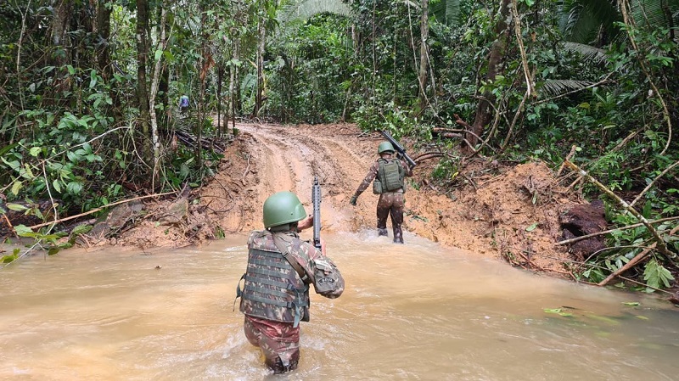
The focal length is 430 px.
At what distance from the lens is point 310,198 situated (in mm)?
9109

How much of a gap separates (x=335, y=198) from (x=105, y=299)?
17.2ft

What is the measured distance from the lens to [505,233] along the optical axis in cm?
694

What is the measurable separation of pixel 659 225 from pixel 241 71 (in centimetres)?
1448

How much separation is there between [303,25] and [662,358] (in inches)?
748

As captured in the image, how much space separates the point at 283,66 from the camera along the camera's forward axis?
57.4 ft

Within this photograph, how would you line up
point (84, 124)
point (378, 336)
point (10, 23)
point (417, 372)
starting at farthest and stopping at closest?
1. point (10, 23)
2. point (84, 124)
3. point (378, 336)
4. point (417, 372)

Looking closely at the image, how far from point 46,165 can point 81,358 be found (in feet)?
14.6

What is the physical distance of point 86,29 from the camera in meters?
7.82

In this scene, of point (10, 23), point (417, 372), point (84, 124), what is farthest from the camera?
point (10, 23)

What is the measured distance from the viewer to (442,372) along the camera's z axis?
3199 mm

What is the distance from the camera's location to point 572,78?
10164mm

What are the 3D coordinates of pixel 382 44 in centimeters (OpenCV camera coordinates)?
(136, -462, 1354)

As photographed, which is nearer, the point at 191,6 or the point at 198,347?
the point at 198,347

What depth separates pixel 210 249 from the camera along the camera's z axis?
691cm

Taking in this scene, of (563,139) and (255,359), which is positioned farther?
(563,139)

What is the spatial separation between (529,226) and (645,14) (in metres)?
4.52

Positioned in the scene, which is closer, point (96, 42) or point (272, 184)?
point (96, 42)

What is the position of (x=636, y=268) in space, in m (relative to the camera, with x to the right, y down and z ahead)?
(3.83, 1.01, 5.54)

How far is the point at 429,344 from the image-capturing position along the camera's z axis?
3652 mm

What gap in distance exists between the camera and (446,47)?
12227 mm

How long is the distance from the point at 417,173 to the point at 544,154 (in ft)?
8.63

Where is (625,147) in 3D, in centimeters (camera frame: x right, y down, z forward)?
(490, -74, 735)
